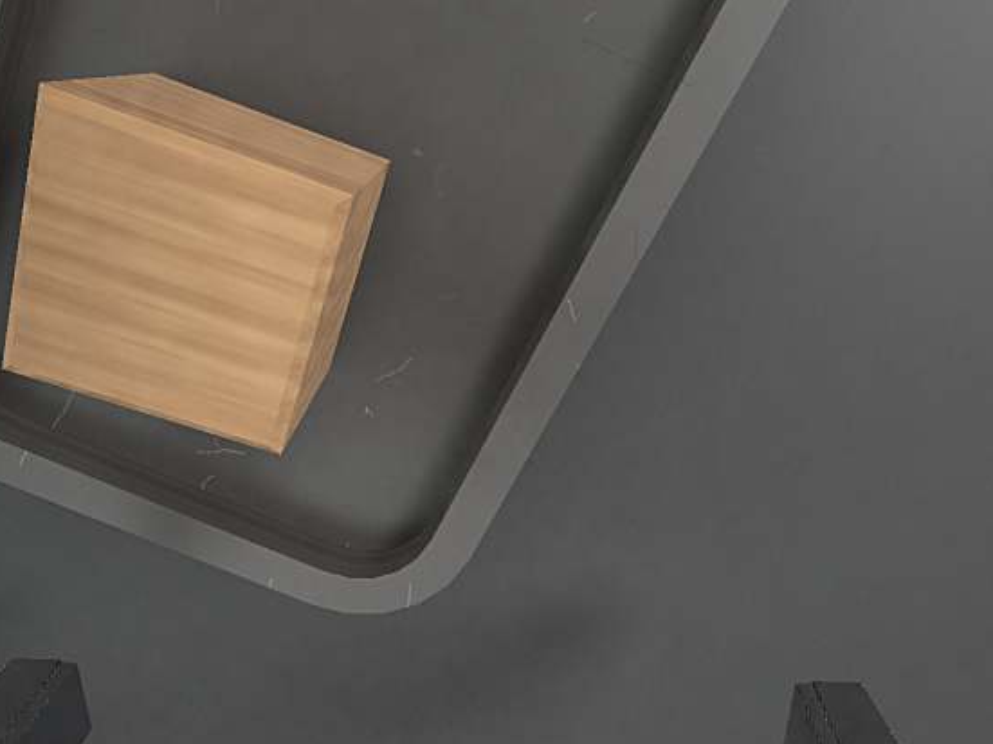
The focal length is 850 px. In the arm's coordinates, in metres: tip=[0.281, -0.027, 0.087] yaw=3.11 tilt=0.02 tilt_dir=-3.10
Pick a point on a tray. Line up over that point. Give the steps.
Tray: pixel (447, 280)
Going straight down, the gripper lands at: (454, 557)
Error right in the image ≈ 0.000 m
Error up in the image ≈ 0.049 m
Image right, in the arm's axes = (cos(yaw), sin(yaw)) = (cos(3.11), sin(3.11)) = (-1.000, 0.032)
Image up, in the arm's axes = (-sin(yaw), cos(yaw)) = (-0.032, -1.000)
Move = error right × image right + error up × image up = 0.000 × (-1.000, 0.032) + 0.049 × (-0.032, -1.000) = (-0.002, -0.049) m
Target = tip + move = (0.281, -0.027) + (-0.002, -0.049) = (0.279, -0.076) m
Length of the move = √((-0.002)² + (-0.049)²) = 0.049 m
Lined up before the move (within 0.02 m)? 0.049 ≥ 0.02, so no
